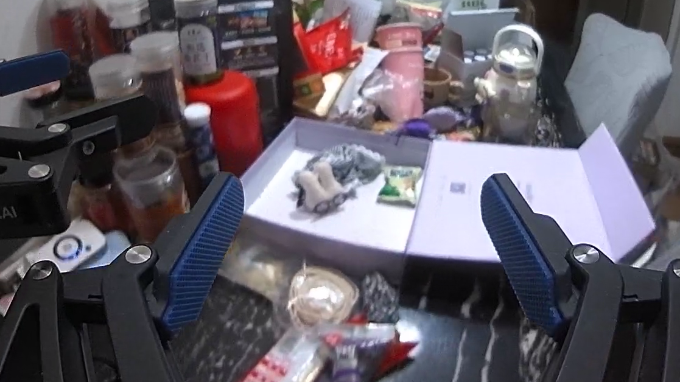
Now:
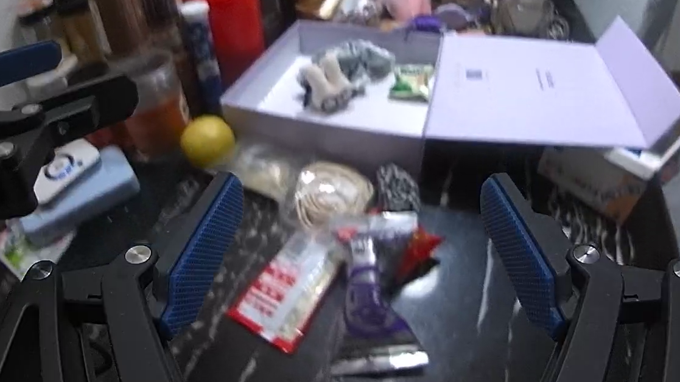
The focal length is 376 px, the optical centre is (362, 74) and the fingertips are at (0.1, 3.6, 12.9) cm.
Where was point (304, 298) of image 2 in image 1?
out of view
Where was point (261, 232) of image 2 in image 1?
[257, 326]
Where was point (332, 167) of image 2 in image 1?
[321, 272]
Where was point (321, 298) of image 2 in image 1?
out of view
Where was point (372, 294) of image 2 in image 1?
out of view
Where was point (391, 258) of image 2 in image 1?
[371, 362]
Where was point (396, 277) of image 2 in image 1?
[374, 375]
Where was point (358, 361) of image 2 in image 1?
out of view
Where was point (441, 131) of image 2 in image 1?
[421, 248]
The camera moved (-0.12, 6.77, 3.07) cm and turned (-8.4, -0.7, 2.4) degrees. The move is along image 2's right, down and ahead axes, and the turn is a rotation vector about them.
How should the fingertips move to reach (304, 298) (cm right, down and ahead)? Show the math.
Same point in image 1: out of view, so can't triangulate
Depth by eye ≈ 24.6 cm
Right of the camera ≈ -4.4 cm
Down from the camera ≈ 17.1 cm
From the fingertips = (right, down, depth) - fingertips = (-4.4, 17.1, 24.6) - (0.1, 3.6, 12.9) = (-4.5, 13.5, 11.7) cm
Between the fingers? no
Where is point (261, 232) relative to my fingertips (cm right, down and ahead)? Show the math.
Same point in image 1: (257, 326)
Lens distortion: too large to triangulate
Depth by eye ≈ 31.2 cm
Right of the camera ≈ -9.2 cm
Down from the camera ≈ 14.4 cm
From the fingertips = (right, down, depth) - fingertips = (-9.2, 14.4, 31.2) - (0.1, 3.6, 12.9) = (-9.3, 10.8, 18.3) cm
Between the fingers? no
